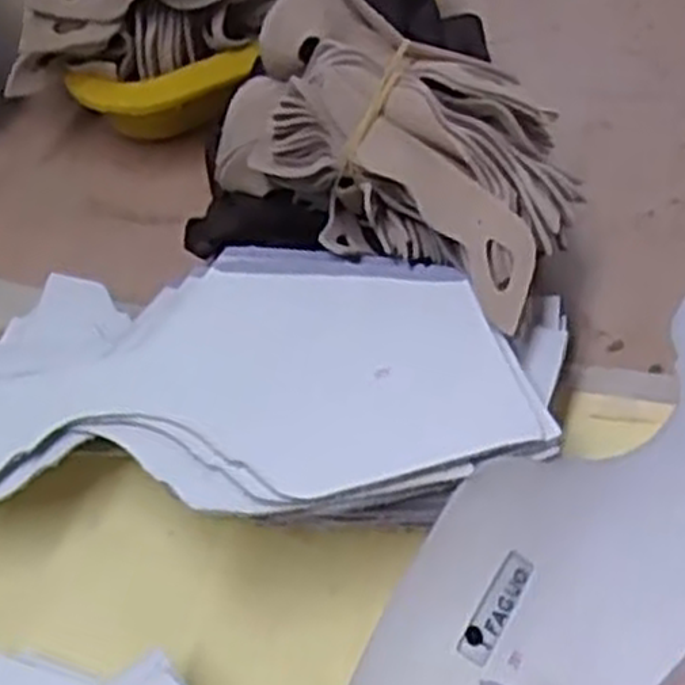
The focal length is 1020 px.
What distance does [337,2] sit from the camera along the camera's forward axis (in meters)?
0.400

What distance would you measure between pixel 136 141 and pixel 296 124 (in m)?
0.140

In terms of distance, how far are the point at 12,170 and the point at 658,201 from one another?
29.1 centimetres

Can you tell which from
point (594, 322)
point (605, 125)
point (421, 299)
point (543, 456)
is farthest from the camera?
point (605, 125)

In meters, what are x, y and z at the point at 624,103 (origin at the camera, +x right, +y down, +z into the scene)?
(0.137, -0.116, 0.481)

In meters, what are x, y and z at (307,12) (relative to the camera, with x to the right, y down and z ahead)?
(-0.014, -0.129, 0.395)

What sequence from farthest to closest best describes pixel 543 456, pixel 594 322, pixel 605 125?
pixel 605 125 > pixel 594 322 > pixel 543 456

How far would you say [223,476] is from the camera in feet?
1.048

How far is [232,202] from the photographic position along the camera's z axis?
16.25 inches

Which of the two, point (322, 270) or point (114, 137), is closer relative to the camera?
point (322, 270)

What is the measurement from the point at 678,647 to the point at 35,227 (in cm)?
30.7

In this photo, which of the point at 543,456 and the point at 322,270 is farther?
the point at 322,270

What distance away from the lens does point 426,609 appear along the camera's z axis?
1.022 feet

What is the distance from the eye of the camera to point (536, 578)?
0.320 m

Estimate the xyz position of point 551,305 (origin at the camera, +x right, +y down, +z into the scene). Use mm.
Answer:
(78, -14, 374)

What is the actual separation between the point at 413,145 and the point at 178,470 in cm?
14.0

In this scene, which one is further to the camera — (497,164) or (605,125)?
(605,125)

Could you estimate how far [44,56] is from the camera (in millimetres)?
438

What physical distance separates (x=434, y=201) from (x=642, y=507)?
125 millimetres

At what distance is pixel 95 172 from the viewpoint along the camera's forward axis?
18.60 inches

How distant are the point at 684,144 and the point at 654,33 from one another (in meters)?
0.084

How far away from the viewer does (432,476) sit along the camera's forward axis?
1.024 ft

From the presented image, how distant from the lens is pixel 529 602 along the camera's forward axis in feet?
1.045
